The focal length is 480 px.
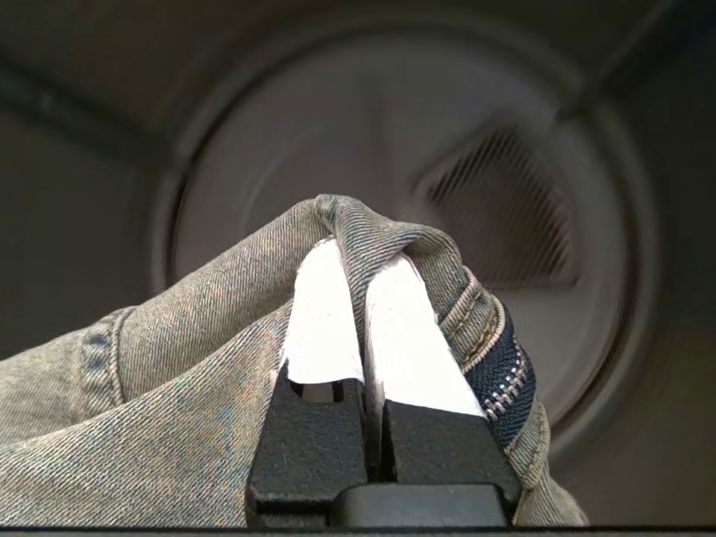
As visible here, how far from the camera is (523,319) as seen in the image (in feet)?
2.133

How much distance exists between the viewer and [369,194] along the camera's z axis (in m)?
0.690

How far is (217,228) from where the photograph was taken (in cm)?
69.4

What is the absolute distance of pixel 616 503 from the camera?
58.4cm

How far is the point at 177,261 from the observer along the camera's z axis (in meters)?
0.697

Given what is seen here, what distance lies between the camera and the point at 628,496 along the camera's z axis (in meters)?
0.580

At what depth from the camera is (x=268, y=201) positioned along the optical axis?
2.301 feet
